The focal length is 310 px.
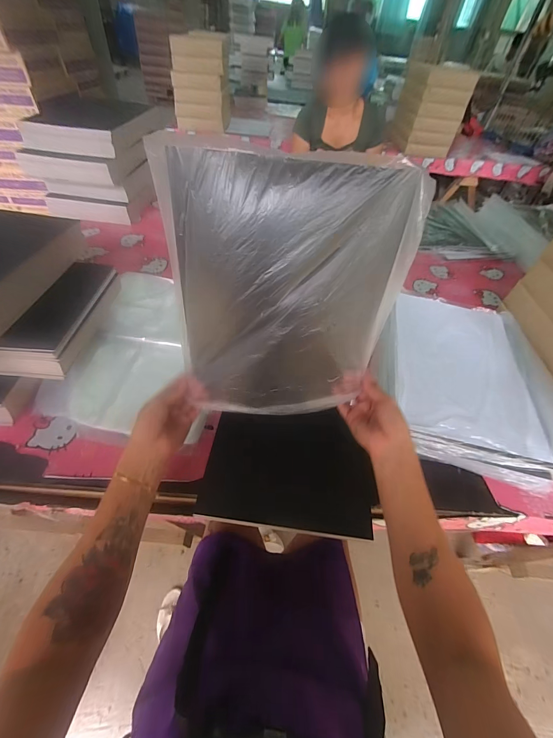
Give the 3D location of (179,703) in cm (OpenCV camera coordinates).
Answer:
(-11.6, 39.7, 36.8)

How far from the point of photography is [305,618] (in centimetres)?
48.6

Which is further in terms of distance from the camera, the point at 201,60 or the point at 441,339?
the point at 201,60

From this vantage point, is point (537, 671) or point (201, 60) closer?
point (537, 671)

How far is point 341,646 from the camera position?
47.1cm

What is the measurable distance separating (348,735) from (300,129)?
1.842m

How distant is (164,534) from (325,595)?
631 millimetres

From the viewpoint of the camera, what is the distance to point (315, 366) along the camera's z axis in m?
0.415

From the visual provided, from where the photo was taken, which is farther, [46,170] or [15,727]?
[46,170]

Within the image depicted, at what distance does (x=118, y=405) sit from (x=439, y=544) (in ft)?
1.734

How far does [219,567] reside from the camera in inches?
21.78

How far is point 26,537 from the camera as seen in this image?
115.1 centimetres

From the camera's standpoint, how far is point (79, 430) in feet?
1.679

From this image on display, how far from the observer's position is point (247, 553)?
0.582 metres

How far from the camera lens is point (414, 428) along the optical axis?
525 millimetres

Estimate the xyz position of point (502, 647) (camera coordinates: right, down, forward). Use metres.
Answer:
(0.815, 1.001, 1.116)

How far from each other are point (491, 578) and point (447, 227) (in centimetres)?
136.4

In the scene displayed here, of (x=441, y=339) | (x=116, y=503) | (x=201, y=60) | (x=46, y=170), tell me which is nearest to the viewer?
(x=116, y=503)

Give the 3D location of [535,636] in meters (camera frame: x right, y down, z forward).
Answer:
(0.953, 0.980, 1.138)

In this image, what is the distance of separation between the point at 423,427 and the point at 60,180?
4.156 feet

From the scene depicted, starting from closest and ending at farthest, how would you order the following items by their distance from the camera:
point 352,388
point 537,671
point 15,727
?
point 15,727, point 352,388, point 537,671

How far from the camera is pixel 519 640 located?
1.124 metres

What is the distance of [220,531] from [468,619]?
0.447 meters
